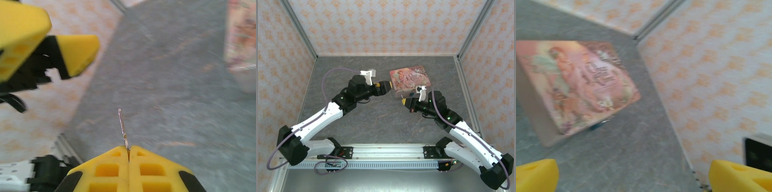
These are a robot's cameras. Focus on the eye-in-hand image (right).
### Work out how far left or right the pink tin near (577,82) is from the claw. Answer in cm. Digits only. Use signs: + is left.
11

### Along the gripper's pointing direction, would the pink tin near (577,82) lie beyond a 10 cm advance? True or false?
True

